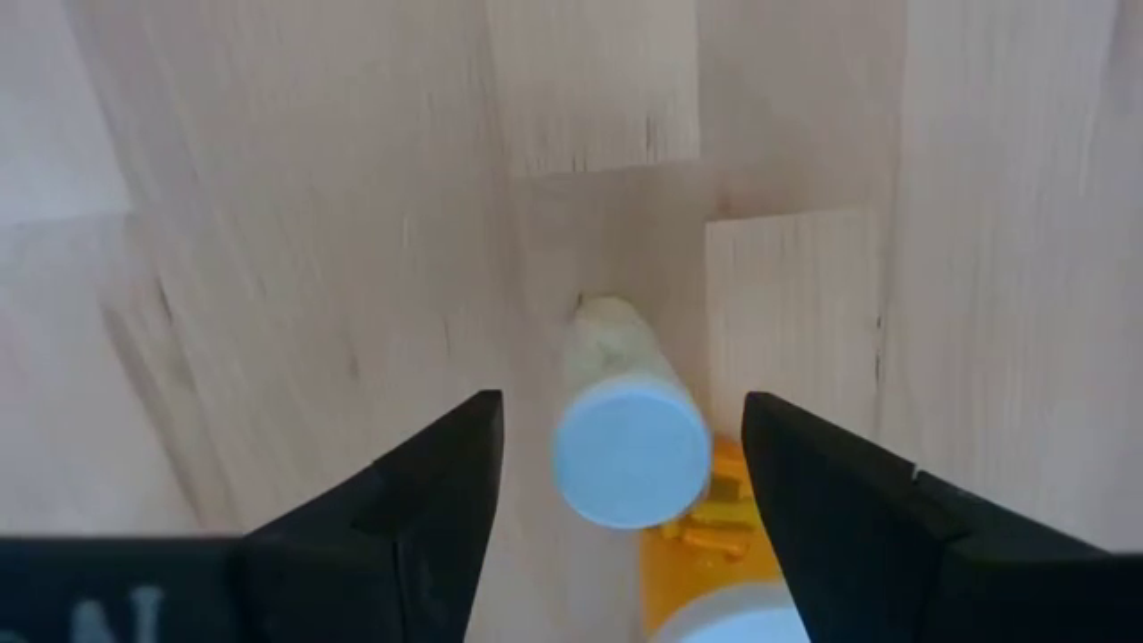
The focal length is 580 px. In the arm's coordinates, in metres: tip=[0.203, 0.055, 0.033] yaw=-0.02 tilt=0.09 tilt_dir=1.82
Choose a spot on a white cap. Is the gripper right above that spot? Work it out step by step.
White cap: pixel (633, 438)
Where the gripper would land: (625, 412)
Offset right in the image ~ 0.000 m
Offset up in the image ~ 0.004 m
Image right, in the arm's axes = (cos(yaw), sin(yaw)) = (cos(-0.02), sin(-0.02)) = (1.000, -0.020)
Image up, in the arm's axes = (-sin(yaw), cos(yaw)) = (0.020, 1.000)
Move = offset right * image right + offset up * image up = 0.000 * (1.000, -0.020) + 0.004 * (0.020, 1.000) = (0.000, 0.004) m
New position = tip + move = (0.203, 0.055) + (0.000, 0.004) = (0.203, 0.059) m
Length of the move = sqrt(0.000**2 + 0.004**2) = 0.004 m
Lined up (within 0.02 m)? 0.004 < 0.02, so yes
